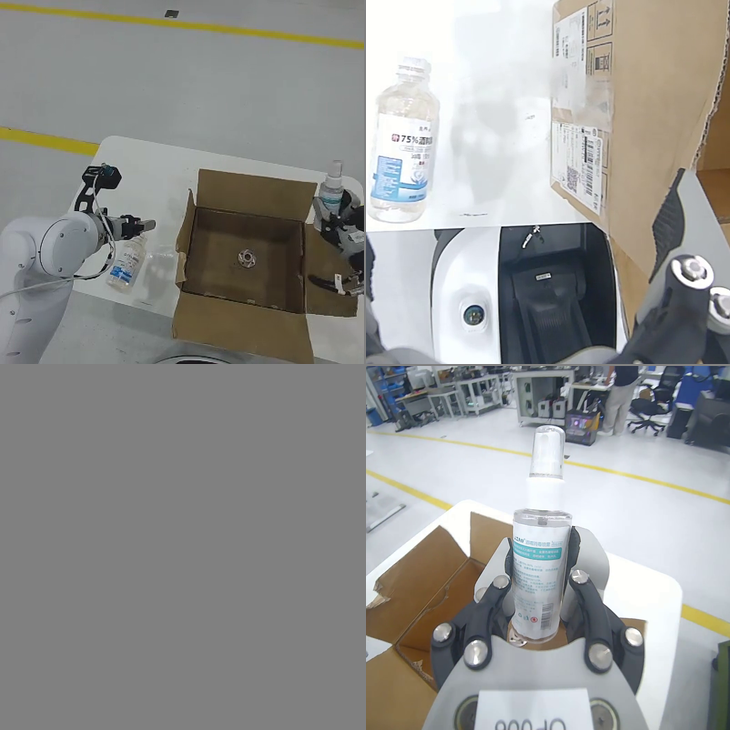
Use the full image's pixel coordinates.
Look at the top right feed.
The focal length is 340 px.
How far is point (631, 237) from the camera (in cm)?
24.4
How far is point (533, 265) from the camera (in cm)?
91.2
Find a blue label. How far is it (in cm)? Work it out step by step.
Location: (403, 140)
Endpoints: (397, 203), (406, 117)
Span in the image = sqrt((406 - 397)^2 + (203 - 117)^2) = 86 px
True span ≈ 9.1 cm
Depth = focal length * true span / span in the image = 340 * 9.1 / 86 = 36.0 cm
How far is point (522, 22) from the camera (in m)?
0.413
